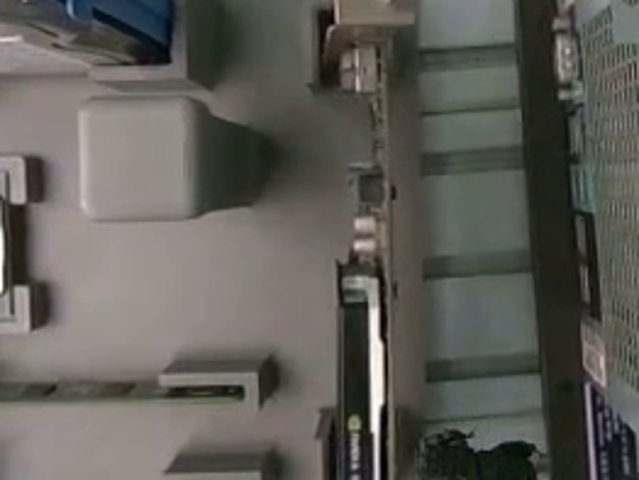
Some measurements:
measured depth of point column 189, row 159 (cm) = 22.6
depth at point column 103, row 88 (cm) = 36.7
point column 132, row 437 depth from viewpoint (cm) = 37.7
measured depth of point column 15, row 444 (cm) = 38.1
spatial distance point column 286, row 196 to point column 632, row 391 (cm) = 15.1
